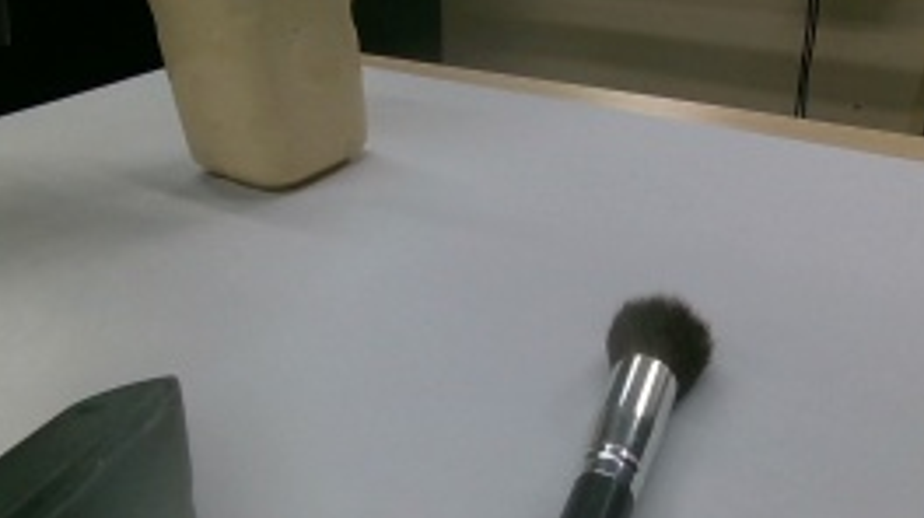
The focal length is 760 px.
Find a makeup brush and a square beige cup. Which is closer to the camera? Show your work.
Makeup brush: pixel (656, 330), depth ≈ 23.9 cm
Square beige cup: pixel (257, 29), depth ≈ 35.4 cm
Compare the depths: 23.9 < 35.4
Closer to the camera: makeup brush
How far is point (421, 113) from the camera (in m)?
0.496
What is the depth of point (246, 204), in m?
0.392
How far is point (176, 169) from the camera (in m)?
0.438
